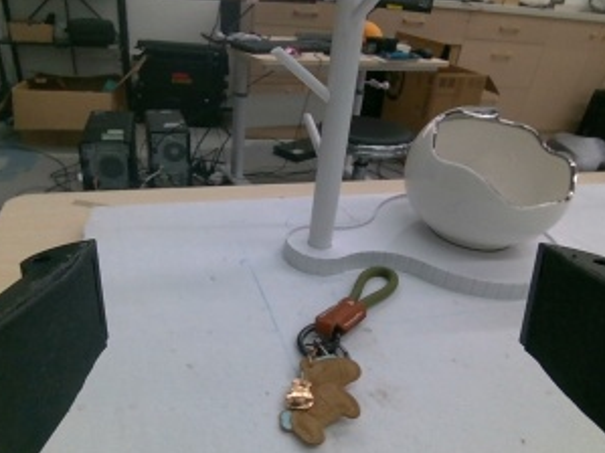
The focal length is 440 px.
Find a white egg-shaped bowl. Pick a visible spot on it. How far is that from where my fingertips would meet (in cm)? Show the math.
Where the fingertips would meet: pixel (306, 263), depth ≈ 11.4 cm
White egg-shaped bowl: pixel (476, 183), depth ≈ 33.2 cm
Forward = object depth − fingertip depth = 33.2 − 11.4 = 21.8 cm
Right of the fingertips ≈ 14.7 cm
Down from the fingertips ≈ -4.7 cm
Total distance = √(forward² + right² + down²) = √(21.8² + 14.7² + (-4.7)²) = 26.7 cm
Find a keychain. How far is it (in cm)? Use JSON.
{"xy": [320, 401], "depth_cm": 23.9}
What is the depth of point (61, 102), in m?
2.241
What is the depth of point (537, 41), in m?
2.636
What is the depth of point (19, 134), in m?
2.529
